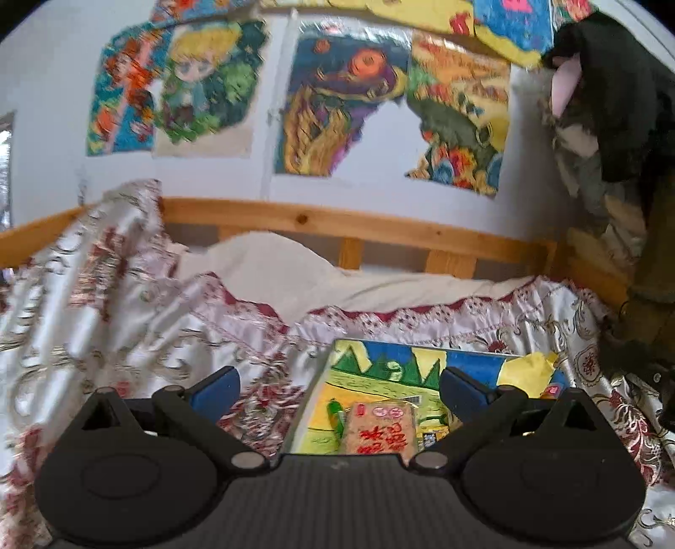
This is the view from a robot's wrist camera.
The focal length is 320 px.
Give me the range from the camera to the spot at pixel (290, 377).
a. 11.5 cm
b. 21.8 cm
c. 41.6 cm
c

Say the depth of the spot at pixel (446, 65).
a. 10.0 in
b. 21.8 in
b

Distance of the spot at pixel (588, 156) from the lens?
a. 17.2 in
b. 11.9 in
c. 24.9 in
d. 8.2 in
a

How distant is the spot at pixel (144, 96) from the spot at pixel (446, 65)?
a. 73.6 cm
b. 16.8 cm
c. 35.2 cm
a

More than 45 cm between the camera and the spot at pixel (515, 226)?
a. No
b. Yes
b

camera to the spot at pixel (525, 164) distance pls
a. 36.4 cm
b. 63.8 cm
b

